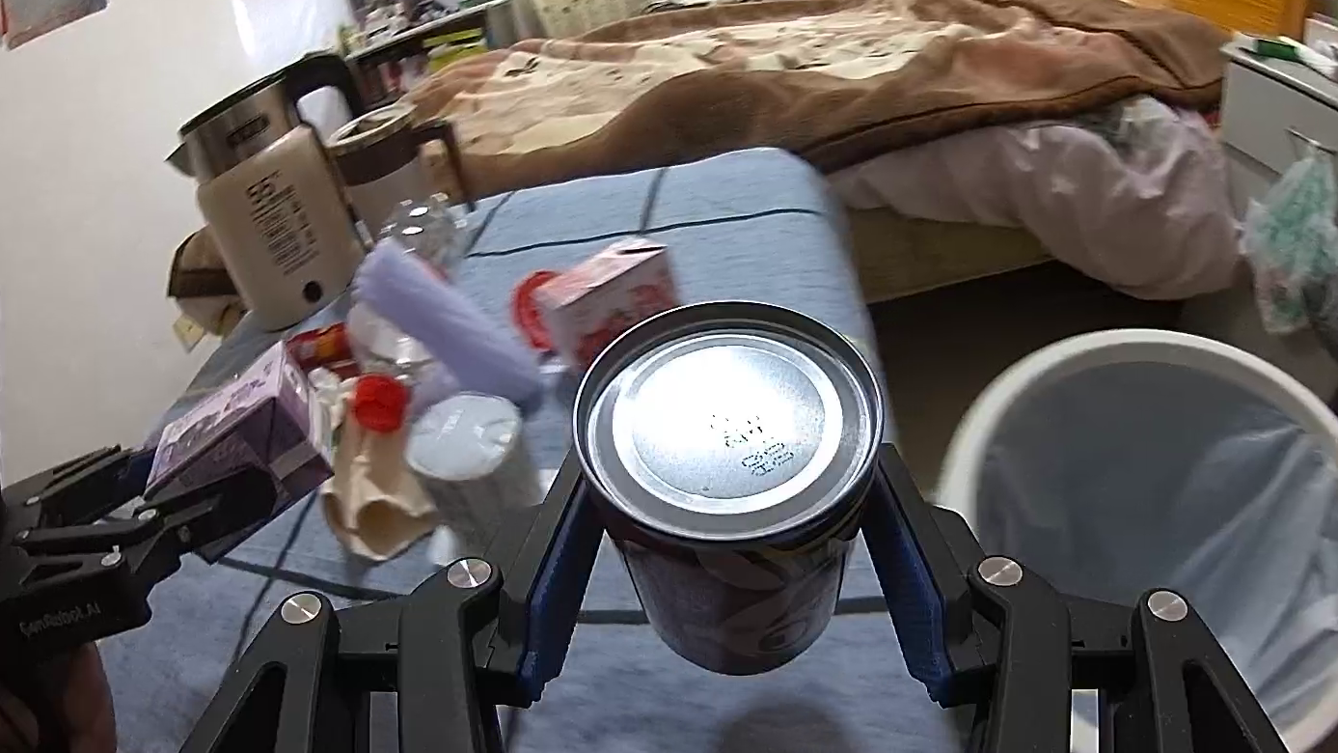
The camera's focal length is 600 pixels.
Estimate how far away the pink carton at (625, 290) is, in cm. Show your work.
Actual size ≈ 7.5 cm
Edges: (549, 335), (670, 264)
Size in pixels = sqrt((670 - 549)^2 + (335 - 264)^2) = 140 px
Depth = focal length * actual size / size in pixels = 600 * 7.5 / 140 = 32.1 cm
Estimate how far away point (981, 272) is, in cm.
79.7
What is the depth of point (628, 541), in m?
0.09
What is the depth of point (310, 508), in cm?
25.8
